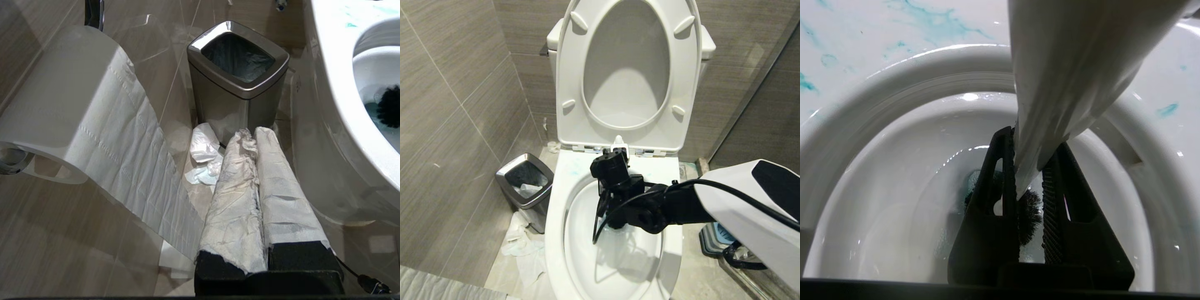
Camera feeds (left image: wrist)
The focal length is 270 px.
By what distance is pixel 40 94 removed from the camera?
0.174m

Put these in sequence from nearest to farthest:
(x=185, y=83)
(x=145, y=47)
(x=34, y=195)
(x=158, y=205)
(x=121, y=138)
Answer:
(x=121, y=138) → (x=34, y=195) → (x=158, y=205) → (x=145, y=47) → (x=185, y=83)

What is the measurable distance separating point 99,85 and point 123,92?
2.7cm

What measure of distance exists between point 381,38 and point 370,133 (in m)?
0.293

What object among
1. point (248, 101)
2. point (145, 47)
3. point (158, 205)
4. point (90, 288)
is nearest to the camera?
point (158, 205)

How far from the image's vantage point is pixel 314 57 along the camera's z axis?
49.6 cm

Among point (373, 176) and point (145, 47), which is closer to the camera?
point (373, 176)

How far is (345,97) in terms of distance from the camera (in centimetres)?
41.3

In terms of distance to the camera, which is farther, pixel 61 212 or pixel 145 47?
pixel 145 47

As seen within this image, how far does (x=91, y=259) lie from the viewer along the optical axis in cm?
38.1

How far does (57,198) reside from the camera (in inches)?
11.98

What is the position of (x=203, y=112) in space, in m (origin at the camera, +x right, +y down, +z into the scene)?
(0.013, -0.113, 0.817)

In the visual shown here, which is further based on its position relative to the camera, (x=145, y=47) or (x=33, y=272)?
(x=145, y=47)

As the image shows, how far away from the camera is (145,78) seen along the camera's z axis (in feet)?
1.688

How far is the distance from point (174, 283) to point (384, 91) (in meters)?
0.696

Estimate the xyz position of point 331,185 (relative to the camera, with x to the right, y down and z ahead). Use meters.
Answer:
(0.337, 0.092, 0.658)

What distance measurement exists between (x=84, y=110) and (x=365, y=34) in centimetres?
54.9

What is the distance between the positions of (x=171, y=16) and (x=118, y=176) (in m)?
0.495

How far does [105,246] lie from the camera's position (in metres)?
0.416

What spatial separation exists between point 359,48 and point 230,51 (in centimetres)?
33.3

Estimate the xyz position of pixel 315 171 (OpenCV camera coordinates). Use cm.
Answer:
(31.2, 5.8, 69.8)

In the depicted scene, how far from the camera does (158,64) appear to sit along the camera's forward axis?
0.569 metres

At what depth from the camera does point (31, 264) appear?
0.277 metres
